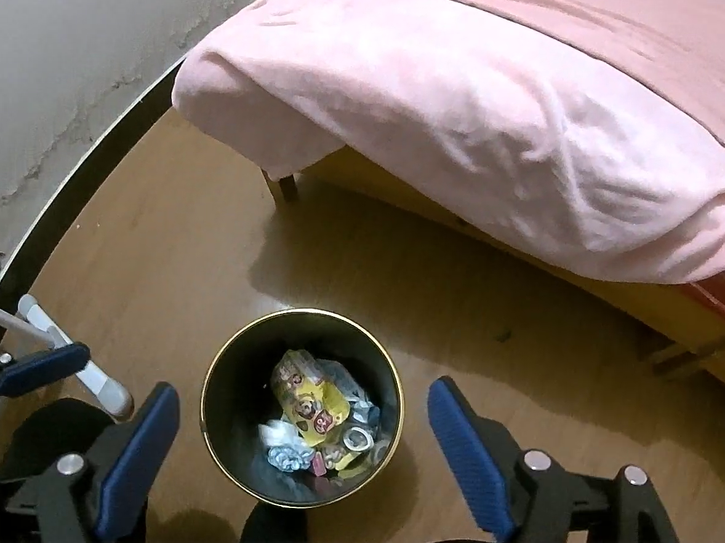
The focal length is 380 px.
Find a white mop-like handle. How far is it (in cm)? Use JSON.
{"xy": [110, 392], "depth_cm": 67.9}
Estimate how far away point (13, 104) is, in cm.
62.8
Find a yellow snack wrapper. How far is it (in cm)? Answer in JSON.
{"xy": [311, 401], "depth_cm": 52.8}
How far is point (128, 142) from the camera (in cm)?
101.2
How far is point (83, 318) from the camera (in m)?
0.798
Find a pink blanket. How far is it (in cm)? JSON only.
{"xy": [554, 146], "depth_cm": 28.9}
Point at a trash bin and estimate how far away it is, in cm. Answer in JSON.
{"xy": [236, 398], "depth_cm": 51.7}
